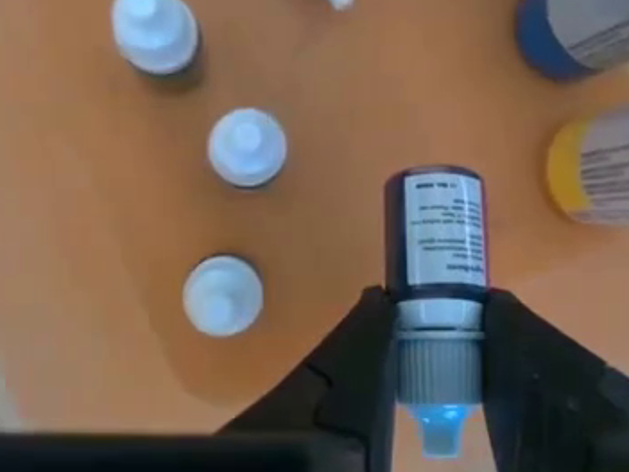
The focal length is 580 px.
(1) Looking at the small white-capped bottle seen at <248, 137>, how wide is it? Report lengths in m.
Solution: 0.017 meters
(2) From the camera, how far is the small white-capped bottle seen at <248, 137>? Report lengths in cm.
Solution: 12.8 centimeters
